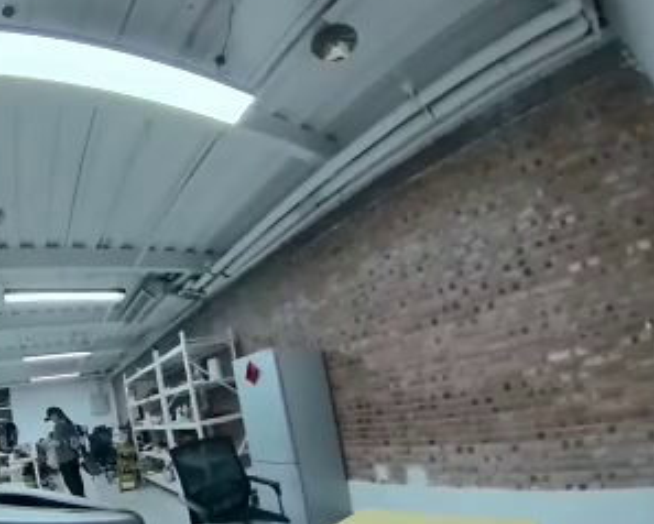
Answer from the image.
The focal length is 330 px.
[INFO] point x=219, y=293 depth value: 381.1 centimeters
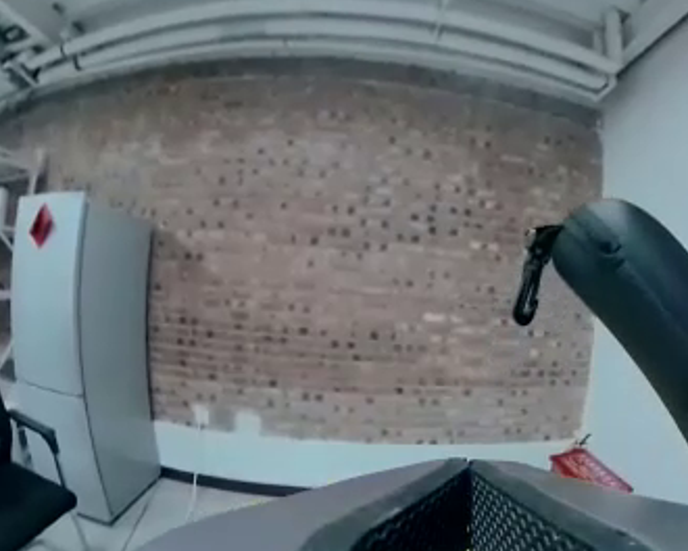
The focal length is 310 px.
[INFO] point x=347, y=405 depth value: 166.1 centimeters
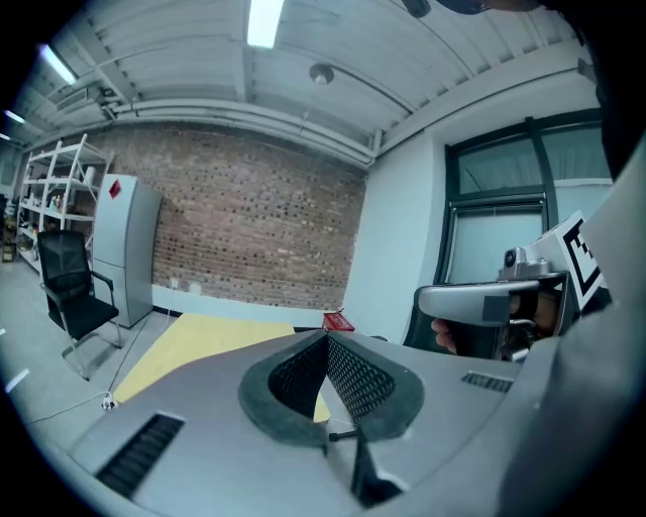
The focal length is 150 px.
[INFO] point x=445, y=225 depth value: 119.3 centimeters
